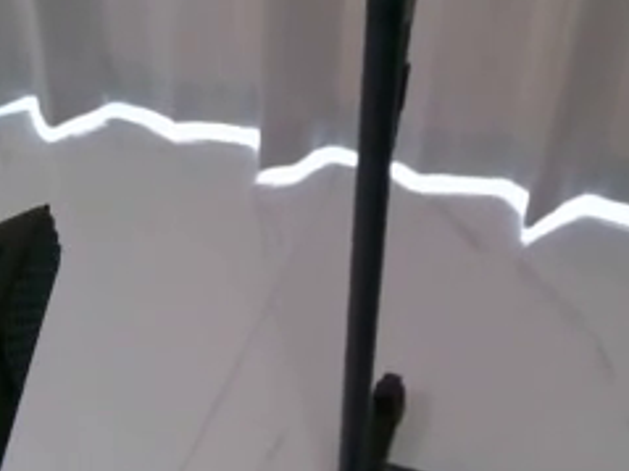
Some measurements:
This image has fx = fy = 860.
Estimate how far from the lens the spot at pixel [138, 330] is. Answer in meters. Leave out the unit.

1.084

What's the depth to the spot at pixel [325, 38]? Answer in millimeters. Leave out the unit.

1300

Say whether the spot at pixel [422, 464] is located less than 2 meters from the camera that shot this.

yes

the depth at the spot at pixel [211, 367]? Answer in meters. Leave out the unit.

1.041

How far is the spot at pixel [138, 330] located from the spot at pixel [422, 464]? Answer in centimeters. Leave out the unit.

39.3

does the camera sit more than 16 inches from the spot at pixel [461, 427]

yes

